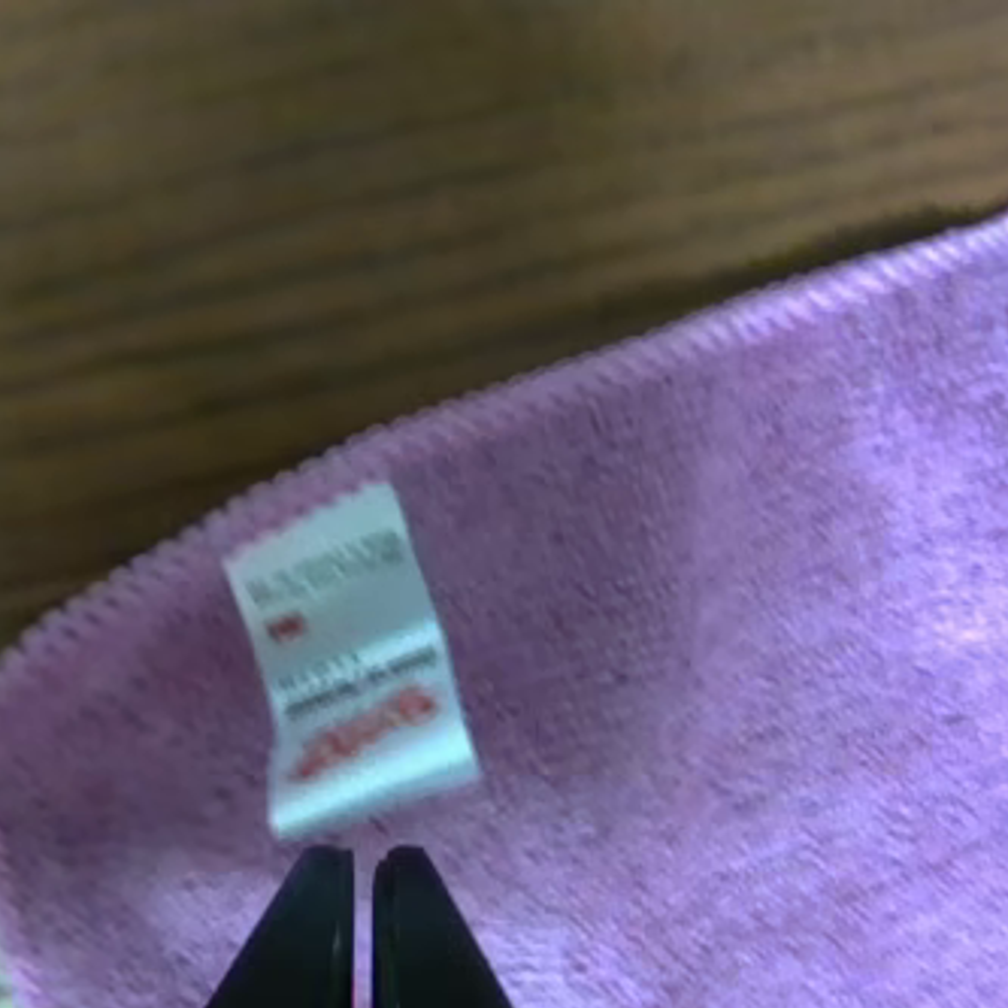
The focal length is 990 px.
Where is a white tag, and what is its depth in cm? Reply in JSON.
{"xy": [328, 579], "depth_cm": 10.9}
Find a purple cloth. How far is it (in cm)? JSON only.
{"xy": [873, 546], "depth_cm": 11.5}
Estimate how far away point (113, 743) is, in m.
0.108
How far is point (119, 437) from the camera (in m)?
0.109
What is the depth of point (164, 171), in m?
0.108
